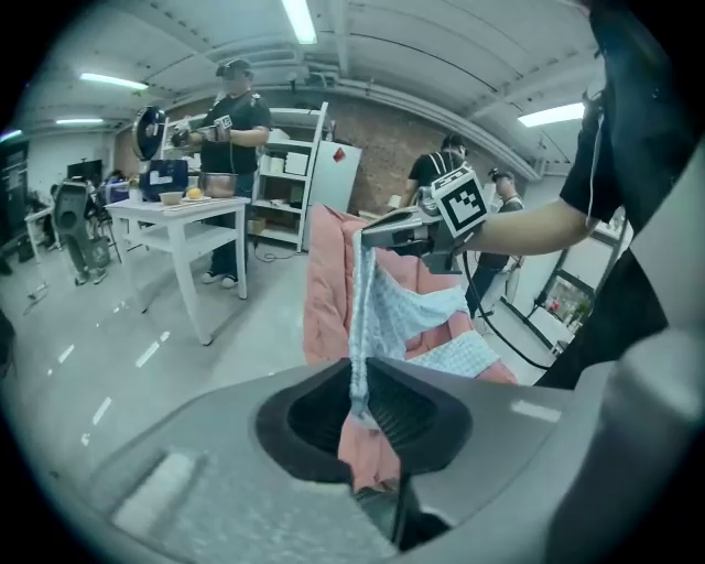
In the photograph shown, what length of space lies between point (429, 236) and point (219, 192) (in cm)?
109.8

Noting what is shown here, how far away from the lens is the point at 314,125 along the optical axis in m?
1.902

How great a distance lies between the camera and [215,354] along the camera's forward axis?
28.15 inches

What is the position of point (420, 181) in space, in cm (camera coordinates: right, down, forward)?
(47.9, -71.2, 111.6)

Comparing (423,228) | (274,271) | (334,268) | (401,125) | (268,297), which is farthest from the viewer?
(401,125)

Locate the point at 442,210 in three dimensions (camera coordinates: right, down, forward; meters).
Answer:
(0.112, -0.085, 0.197)

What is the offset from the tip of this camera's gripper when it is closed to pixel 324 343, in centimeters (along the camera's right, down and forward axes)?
(-7.6, 9.0, 22.9)

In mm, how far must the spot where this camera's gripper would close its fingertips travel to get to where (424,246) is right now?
203

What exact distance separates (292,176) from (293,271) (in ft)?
4.139

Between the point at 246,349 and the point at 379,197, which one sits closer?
the point at 246,349

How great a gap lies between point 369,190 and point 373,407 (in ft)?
9.711

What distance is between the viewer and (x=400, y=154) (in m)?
2.378

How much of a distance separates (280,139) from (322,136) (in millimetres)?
580

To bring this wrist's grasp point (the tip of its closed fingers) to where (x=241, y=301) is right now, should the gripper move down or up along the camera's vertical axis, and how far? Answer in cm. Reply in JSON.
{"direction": "down", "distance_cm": 14.7}

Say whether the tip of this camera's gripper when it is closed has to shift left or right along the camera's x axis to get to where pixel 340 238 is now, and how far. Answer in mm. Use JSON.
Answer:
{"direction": "left", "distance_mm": 57}

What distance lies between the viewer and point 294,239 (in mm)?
2297

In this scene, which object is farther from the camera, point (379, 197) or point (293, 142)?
point (379, 197)

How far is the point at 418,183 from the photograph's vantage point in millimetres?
1148

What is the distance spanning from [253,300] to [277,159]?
190.4cm

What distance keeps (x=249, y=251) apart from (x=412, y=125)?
3198 mm

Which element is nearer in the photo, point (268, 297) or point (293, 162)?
point (268, 297)

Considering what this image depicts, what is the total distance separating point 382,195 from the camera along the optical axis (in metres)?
2.659

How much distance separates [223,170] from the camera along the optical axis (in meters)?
0.847

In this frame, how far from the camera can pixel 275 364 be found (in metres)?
0.814

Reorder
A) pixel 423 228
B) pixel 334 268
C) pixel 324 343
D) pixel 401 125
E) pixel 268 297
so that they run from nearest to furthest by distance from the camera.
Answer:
pixel 423 228
pixel 324 343
pixel 334 268
pixel 268 297
pixel 401 125

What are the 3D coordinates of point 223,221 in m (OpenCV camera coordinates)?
(-0.967, -0.391, 0.994)

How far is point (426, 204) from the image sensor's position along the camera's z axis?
0.229 m
